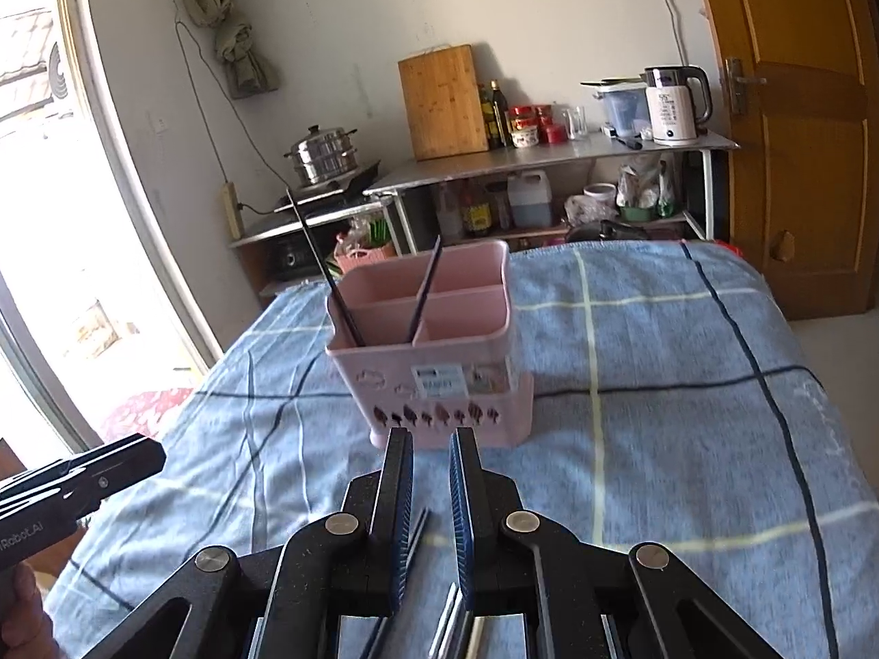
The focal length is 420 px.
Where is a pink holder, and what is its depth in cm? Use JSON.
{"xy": [458, 374], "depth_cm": 31.0}
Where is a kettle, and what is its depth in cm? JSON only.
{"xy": [670, 100], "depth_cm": 90.4}
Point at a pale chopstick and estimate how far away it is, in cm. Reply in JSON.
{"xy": [477, 628], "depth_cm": 21.3}
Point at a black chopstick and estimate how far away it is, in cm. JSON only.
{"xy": [355, 335], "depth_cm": 35.9}
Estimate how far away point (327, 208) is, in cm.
140.4
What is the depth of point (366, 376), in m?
0.334
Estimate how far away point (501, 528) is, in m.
0.076
